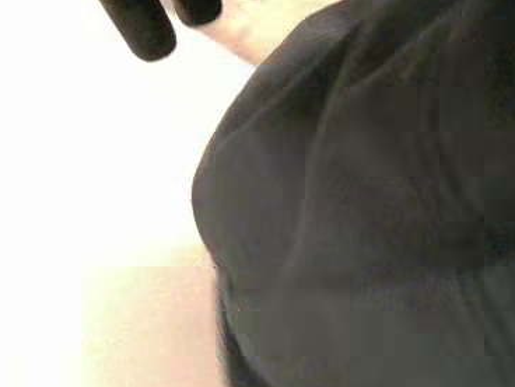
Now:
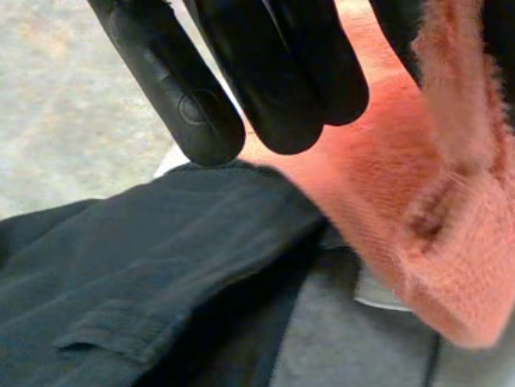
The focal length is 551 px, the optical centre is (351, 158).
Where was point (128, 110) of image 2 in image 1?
out of view
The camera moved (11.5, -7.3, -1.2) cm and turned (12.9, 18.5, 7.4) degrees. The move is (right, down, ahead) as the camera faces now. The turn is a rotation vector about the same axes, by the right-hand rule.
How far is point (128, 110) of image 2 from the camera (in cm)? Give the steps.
Match in image 1: out of view, so can't triangulate
Depth ≈ 54.2 cm
